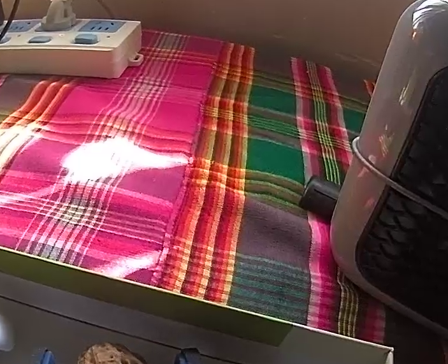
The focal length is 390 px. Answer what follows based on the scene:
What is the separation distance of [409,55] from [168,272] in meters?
0.130

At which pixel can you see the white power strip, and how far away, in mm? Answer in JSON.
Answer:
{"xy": [18, 49], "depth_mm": 275}

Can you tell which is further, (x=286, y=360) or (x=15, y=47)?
(x=15, y=47)

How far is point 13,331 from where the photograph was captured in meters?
0.125

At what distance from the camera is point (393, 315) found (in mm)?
167

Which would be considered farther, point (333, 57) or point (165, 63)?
point (333, 57)

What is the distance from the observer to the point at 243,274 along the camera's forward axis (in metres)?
0.170

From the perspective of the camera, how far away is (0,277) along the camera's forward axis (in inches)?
4.95

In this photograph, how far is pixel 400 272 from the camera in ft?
0.487

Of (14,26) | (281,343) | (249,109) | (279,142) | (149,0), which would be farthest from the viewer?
(149,0)

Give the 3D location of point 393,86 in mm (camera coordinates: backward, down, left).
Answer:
(-130, -36, -62)

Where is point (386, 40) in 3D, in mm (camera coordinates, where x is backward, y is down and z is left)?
(-372, -152, -178)

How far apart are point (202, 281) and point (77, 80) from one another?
19.8 cm

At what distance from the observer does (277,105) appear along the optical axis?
29.5 centimetres

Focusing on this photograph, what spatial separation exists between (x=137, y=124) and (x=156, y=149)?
0.027 meters

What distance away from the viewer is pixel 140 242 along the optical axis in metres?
0.173

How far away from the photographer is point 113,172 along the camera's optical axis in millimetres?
204

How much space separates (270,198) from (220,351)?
9.8 cm
